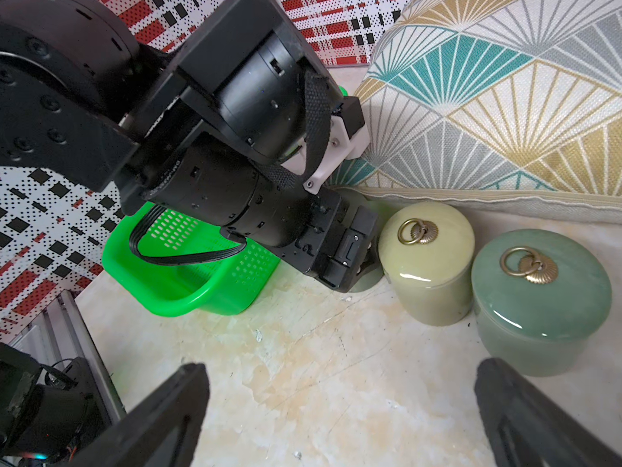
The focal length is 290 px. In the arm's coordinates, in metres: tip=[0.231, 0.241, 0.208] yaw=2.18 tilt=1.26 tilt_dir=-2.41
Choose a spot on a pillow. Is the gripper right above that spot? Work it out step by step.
Pillow: pixel (553, 91)
Where the gripper would land: (426, 466)
Gap right in the image ≈ 0.153 m
Gap up in the image ≈ 0.186 m
Image right, in the arm's axes = (cos(yaw), sin(yaw)) = (cos(2.18), sin(2.18)) = (-0.572, 0.820)
Image up, in the arm's axes = (-sin(yaw), cos(yaw)) = (-0.820, -0.572)
Move = gap right × image right + gap up × image up = 0.153 × (-0.572, 0.820) + 0.186 × (-0.820, -0.572) = (-0.240, 0.019) m
New position = tip + move = (0.231, 0.241) + (-0.240, 0.019) = (-0.009, 0.260) m
Length of the move = √((-0.240)² + 0.019²) = 0.241 m
Lined up (within 0.02 m)? 0.241 ≥ 0.02, so no
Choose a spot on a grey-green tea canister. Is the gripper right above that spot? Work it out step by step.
Grey-green tea canister: pixel (539, 281)
Where the gripper would land: (426, 466)
Gap right in the image ≈ 0.103 m
Gap up in the image ≈ 0.077 m
Image right, in the arm's axes = (cos(yaw), sin(yaw)) = (cos(2.18), sin(2.18)) = (-0.572, 0.820)
Image up, in the arm's axes = (-sin(yaw), cos(yaw)) = (-0.820, -0.572)
Move = gap right × image right + gap up × image up = 0.103 × (-0.572, 0.820) + 0.077 × (-0.820, -0.572) = (-0.122, 0.040) m
New position = tip + move = (0.231, 0.241) + (-0.122, 0.040) = (0.109, 0.281) m
Length of the move = √((-0.122)² + 0.040²) = 0.128 m
Lined up (within 0.02 m)? 0.128 ≥ 0.02, so no
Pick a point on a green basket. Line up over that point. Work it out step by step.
Green basket: pixel (219, 286)
Where the gripper would land: (426, 466)
Gap right in the image ≈ -0.170 m
Gap up in the image ≈ 0.131 m
Image right, in the arm's axes = (cos(yaw), sin(yaw)) = (cos(2.18), sin(2.18)) = (-0.572, 0.820)
Image up, in the arm's axes = (-sin(yaw), cos(yaw)) = (-0.820, -0.572)
Move = gap right × image right + gap up × image up = -0.170 × (-0.572, 0.820) + 0.131 × (-0.820, -0.572) = (-0.010, -0.214) m
New position = tip + move = (0.231, 0.241) + (-0.010, -0.214) = (0.221, 0.027) m
Length of the move = √((-0.010)² + (-0.214)²) = 0.214 m
Lined up to begin with (within 0.02 m)? 0.214 ≥ 0.02, so no
